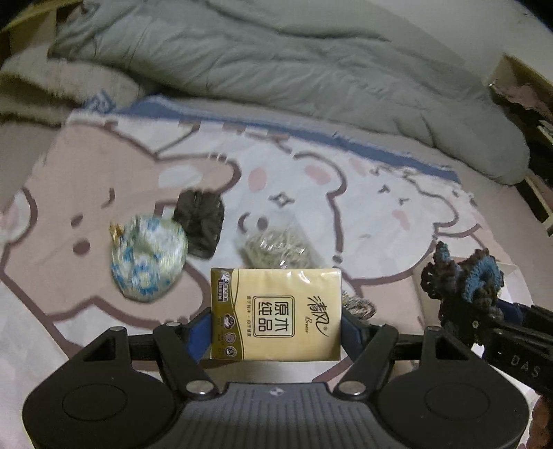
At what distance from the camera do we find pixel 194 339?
0.359ft

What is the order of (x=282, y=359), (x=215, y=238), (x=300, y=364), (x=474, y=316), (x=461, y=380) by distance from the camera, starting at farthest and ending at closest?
(x=215, y=238) > (x=300, y=364) > (x=474, y=316) > (x=282, y=359) > (x=461, y=380)

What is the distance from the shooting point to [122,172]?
328 millimetres

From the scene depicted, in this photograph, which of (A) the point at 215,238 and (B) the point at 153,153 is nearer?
(A) the point at 215,238

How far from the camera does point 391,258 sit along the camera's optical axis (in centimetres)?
36.2

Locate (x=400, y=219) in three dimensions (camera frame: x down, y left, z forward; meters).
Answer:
(-0.058, -0.219, 0.417)

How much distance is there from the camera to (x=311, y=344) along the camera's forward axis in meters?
0.129

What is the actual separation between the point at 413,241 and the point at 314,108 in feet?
1.345

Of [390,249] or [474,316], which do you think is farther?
[390,249]

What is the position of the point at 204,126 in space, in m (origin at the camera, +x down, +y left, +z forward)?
(-0.220, 0.126, 0.403)

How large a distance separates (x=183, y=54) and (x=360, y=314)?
591 millimetres

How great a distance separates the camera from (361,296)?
31.1cm

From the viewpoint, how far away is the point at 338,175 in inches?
16.87

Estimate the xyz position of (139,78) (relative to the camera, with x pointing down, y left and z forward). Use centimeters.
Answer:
(-40.4, 31.8, 43.7)

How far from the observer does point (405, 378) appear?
0.059 metres

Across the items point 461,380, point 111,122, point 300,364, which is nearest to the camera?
point 461,380

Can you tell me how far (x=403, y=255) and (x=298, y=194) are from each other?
192mm

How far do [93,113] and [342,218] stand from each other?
1.578 feet

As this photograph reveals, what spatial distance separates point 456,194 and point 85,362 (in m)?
0.711

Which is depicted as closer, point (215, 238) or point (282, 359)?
point (282, 359)

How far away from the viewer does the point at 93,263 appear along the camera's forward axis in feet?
0.811

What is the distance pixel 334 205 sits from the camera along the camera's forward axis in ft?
1.271

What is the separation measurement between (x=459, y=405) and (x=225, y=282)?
119mm
